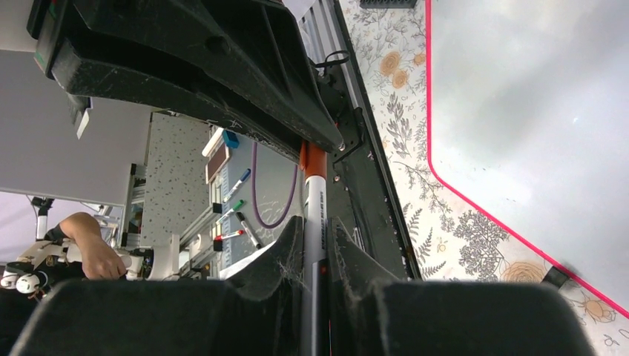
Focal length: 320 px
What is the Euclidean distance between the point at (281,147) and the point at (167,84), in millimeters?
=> roughly 60 mm
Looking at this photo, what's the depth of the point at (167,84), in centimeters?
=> roughly 13.5 cm
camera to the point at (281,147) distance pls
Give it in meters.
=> roughly 0.168 m
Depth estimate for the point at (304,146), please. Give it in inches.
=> roughly 6.7 in
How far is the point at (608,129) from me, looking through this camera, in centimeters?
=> roughly 18.9 cm
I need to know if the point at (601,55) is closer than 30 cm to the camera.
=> yes
